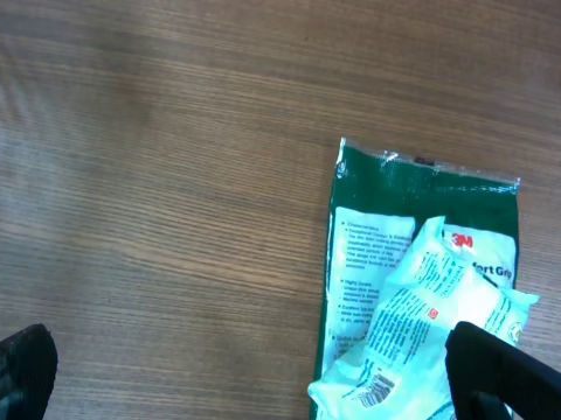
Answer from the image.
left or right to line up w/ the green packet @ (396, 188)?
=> Right, that's it.
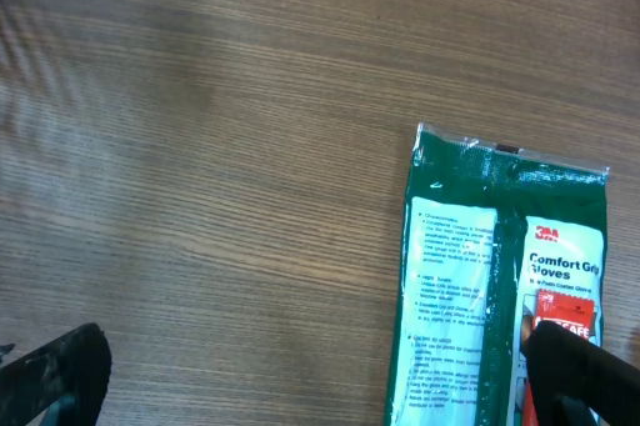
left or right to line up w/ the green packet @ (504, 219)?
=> Right, that's it.
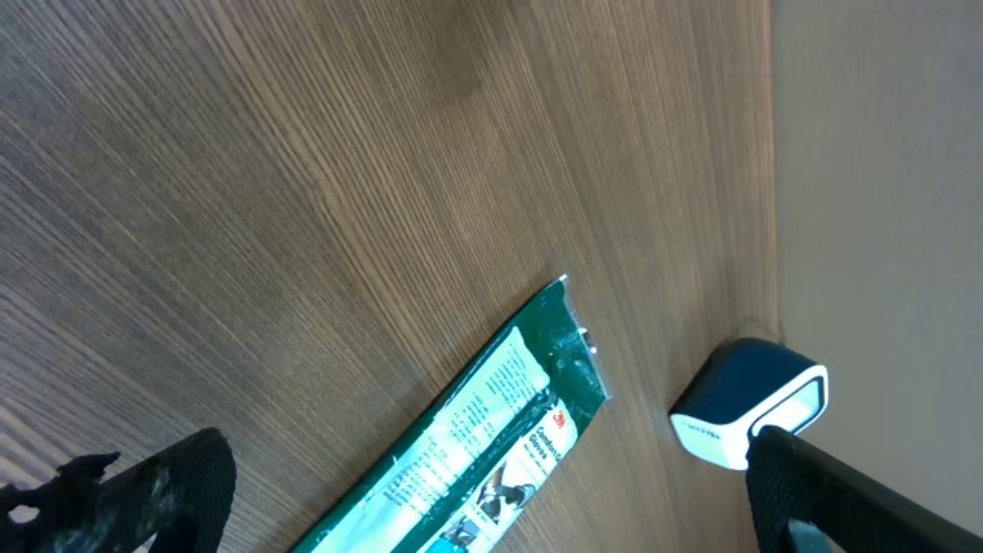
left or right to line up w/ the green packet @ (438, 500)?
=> Left, that's it.
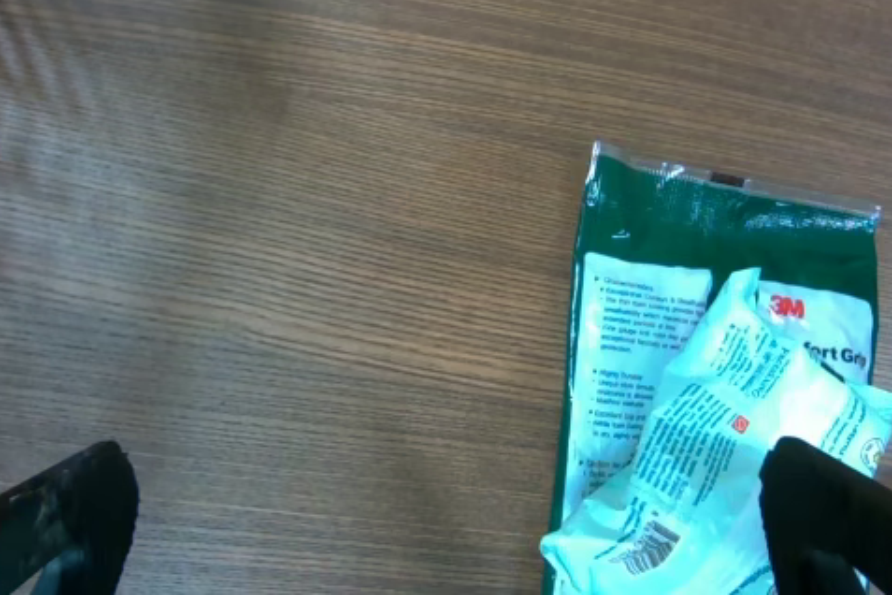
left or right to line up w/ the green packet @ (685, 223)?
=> Right, that's it.
